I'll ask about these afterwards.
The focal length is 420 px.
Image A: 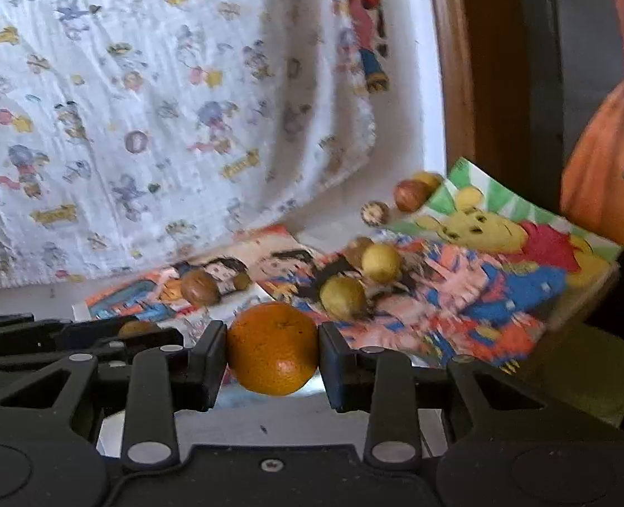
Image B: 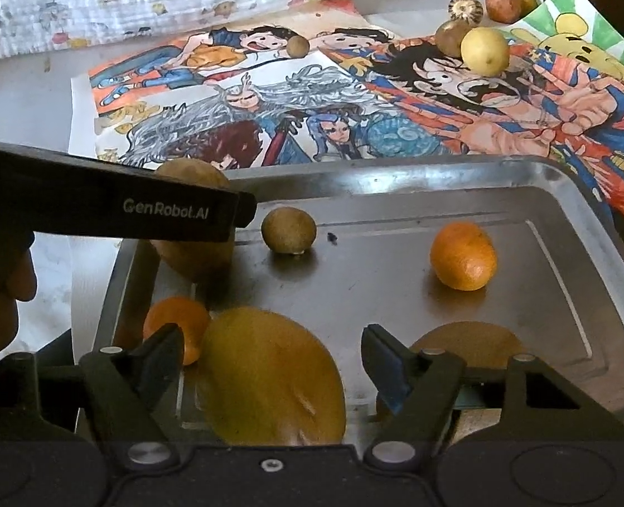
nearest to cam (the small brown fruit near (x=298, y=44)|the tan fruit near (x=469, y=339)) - The tan fruit
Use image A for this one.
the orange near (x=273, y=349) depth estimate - 12.2cm
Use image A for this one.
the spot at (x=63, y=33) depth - 45.7cm
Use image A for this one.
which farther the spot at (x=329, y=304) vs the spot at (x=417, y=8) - The spot at (x=417, y=8)
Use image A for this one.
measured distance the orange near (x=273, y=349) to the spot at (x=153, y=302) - 53.3cm
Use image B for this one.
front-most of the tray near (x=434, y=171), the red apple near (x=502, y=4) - The tray
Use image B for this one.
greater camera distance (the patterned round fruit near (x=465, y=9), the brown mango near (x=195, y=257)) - The patterned round fruit
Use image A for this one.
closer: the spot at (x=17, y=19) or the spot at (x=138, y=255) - The spot at (x=17, y=19)
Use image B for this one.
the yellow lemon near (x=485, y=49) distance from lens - 37.0cm
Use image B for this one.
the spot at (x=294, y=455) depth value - 5.8cm
